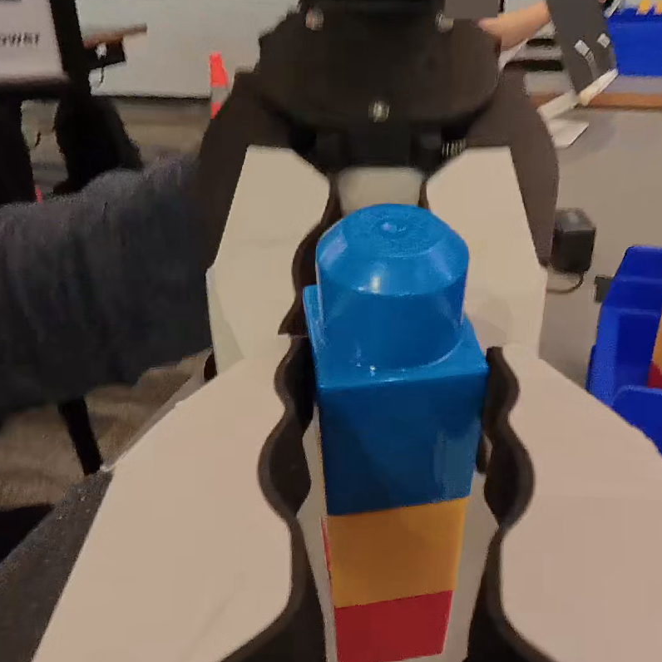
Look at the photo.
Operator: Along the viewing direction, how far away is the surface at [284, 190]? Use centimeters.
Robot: approx. 19.3 centimeters
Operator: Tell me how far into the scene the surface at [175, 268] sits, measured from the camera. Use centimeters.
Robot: approx. 34.2 centimeters
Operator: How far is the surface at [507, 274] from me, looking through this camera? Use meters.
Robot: approx. 0.174 meters
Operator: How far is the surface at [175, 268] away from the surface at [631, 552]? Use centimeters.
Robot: approx. 29.4 centimeters
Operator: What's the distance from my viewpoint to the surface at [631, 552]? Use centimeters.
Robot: approx. 7.5 centimeters
